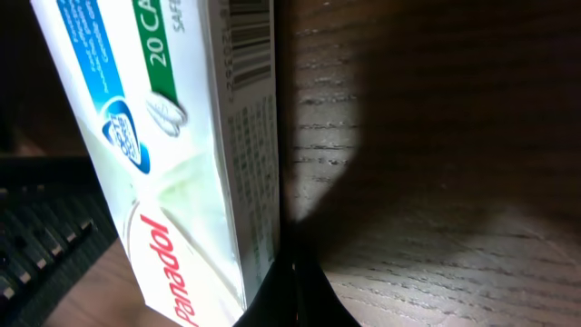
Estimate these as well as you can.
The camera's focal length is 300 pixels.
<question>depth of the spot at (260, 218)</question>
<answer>7.9 centimetres</answer>
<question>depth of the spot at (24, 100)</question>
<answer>13.0 centimetres</answer>
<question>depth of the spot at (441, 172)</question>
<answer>6.4 centimetres</answer>
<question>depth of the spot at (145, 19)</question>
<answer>5.2 centimetres</answer>
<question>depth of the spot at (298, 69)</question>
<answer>6.8 centimetres</answer>
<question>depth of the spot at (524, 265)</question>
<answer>6.5 centimetres</answer>
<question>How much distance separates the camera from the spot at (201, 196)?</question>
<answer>6.8 centimetres</answer>
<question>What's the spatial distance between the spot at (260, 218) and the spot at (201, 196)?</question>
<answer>1.8 centimetres</answer>
